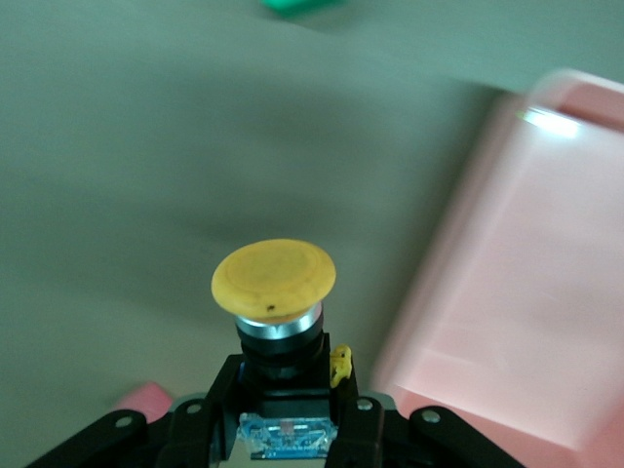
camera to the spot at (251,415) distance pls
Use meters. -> 0.137 m
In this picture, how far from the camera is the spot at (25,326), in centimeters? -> 46.7 cm
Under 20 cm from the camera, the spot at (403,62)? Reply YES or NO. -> NO
